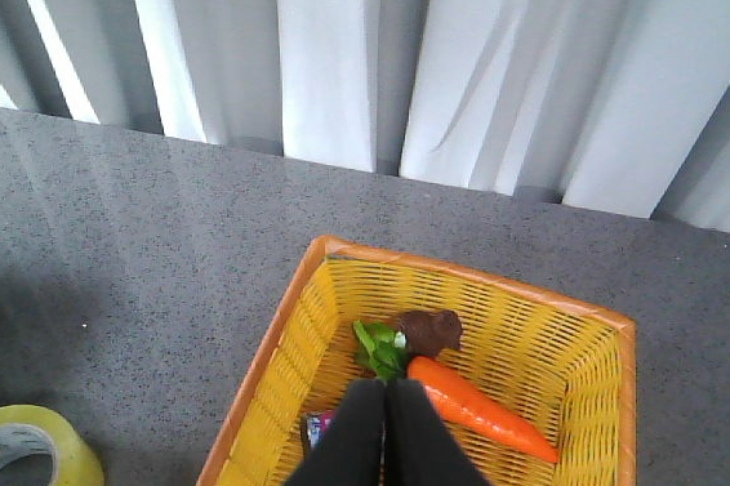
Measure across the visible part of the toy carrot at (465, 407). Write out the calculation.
Real span ≈ 17.3 cm
Edge pixels: (353, 328), (531, 454)
Span in pixels = √((531 − 353)² + (454 − 328)²) = 218 px
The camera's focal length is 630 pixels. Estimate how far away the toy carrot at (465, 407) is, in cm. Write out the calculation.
Depth = focal length × real span ÷ span in pixels = 630 × 17.3 ÷ 218 = 50.0 cm
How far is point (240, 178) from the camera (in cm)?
68.0
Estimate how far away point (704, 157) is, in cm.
63.9
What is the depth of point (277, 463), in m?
0.492
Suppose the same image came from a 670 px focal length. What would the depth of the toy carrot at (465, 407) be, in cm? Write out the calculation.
Depth = focal length × real span ÷ span in pixels = 670 × 17.3 ÷ 218 = 53.2 cm
